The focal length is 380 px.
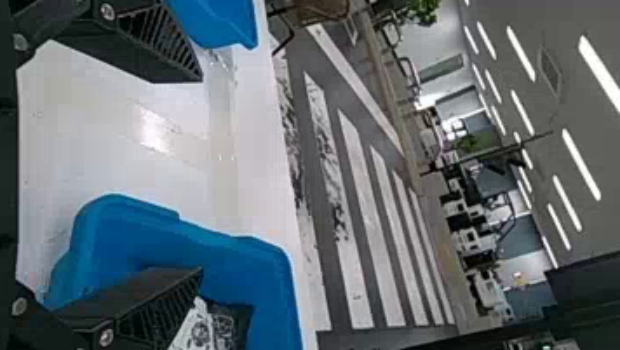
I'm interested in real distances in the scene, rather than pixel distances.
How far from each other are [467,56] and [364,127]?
3502 millimetres

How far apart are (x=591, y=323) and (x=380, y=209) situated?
2927 millimetres

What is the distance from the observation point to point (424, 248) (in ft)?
18.45

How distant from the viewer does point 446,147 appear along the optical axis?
287.91 inches

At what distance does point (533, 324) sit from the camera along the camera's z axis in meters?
1.26

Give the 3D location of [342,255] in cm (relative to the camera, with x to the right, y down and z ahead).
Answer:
(23.9, 58.6, 276.2)

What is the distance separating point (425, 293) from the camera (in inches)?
183.37

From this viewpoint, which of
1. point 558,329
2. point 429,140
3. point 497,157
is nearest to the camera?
point 558,329

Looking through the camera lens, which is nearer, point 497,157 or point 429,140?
point 497,157

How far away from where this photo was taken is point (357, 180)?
3749mm

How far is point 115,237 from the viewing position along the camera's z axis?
0.30 m

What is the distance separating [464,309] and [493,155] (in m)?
2.72

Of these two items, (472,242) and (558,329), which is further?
(472,242)

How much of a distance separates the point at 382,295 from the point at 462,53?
5.56m

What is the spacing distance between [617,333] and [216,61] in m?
1.52

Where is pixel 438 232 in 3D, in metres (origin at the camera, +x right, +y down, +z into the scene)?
(2.432, 1.093, 7.038)

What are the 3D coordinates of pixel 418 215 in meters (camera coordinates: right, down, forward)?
(1.820, 0.670, 6.215)

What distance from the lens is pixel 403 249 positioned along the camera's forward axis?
440.7 centimetres

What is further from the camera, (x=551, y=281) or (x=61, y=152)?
(x=551, y=281)

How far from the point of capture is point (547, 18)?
4.72 metres

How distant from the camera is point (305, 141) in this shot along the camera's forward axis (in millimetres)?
2904

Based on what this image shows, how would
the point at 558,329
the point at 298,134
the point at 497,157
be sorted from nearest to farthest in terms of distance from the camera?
the point at 558,329, the point at 298,134, the point at 497,157

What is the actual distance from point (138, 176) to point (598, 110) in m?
5.46
